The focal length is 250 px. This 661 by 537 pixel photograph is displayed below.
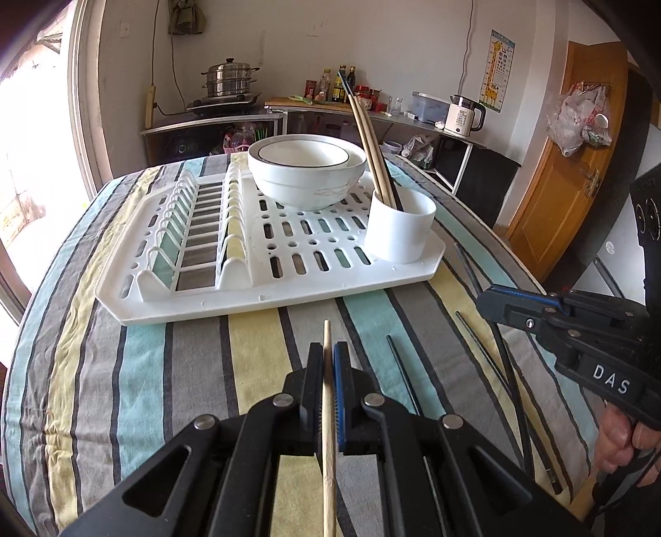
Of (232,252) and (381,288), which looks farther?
(381,288)

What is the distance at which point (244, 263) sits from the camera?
20.2 centimetres

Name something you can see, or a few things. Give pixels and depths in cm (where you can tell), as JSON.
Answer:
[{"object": "white utensil cup", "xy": [400, 231], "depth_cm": 23.3}, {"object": "striped tablecloth", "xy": [124, 372], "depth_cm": 14.9}, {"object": "kettle", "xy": [463, 116], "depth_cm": 96.5}, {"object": "wooden chopstick", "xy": [327, 331]}, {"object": "steamer pot", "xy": [229, 79], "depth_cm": 87.4}, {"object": "rack", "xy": [198, 306], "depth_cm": 19.2}]

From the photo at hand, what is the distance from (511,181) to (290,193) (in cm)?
202.4

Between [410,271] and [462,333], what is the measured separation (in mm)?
81

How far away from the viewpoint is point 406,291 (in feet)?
0.818

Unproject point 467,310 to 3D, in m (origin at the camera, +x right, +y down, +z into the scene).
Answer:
(0.150, 0.028, 0.242)

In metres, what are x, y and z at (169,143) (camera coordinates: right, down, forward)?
(-0.846, -0.756, 1.019)

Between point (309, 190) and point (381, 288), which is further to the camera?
point (309, 190)

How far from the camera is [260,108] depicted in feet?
3.303

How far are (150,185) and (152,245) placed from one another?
0.225 meters

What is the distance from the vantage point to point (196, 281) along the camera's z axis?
0.720 ft

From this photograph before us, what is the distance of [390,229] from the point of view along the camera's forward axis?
236 mm

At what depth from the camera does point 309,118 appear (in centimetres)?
124.4

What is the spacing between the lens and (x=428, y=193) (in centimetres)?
43.4

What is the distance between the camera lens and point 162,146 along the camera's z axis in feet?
3.362

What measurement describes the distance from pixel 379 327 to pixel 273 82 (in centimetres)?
158.4

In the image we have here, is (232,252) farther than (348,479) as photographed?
Yes
